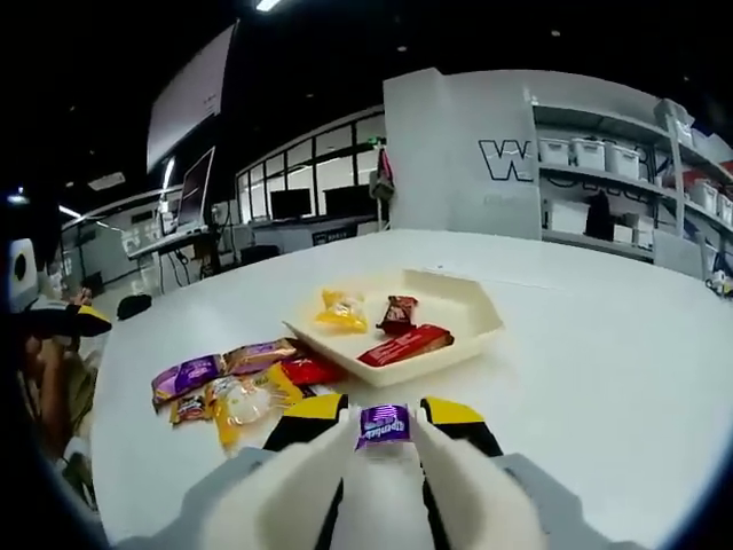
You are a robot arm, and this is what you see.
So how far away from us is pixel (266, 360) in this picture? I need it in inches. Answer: 7.2 in.
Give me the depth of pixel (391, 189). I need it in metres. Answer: 2.518 m.
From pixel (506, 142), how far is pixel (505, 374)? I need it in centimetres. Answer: 267.7 cm.
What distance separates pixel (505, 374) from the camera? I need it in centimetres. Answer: 17.1 cm.
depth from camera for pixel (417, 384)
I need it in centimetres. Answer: 17.3 cm.
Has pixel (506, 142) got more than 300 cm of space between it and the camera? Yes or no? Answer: No.
